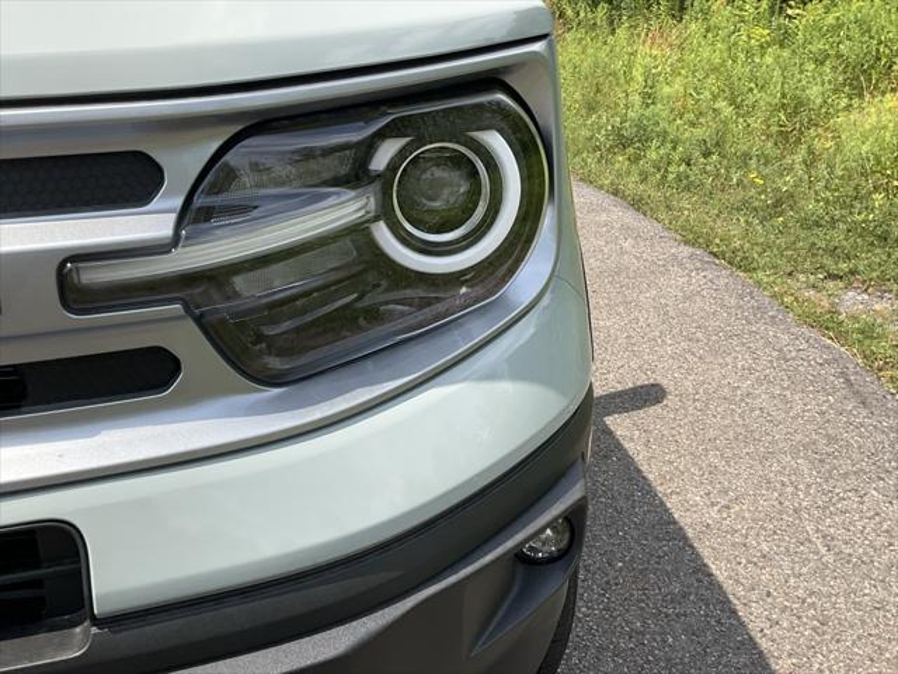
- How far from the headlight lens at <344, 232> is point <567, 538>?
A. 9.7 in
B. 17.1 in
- B
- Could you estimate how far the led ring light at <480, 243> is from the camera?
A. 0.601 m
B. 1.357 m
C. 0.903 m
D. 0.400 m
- B
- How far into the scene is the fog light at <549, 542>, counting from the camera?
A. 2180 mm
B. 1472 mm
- B
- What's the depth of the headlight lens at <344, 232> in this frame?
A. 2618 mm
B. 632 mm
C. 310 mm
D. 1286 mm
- D
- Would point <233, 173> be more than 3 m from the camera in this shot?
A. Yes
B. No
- B
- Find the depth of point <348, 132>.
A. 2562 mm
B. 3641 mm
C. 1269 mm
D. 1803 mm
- C
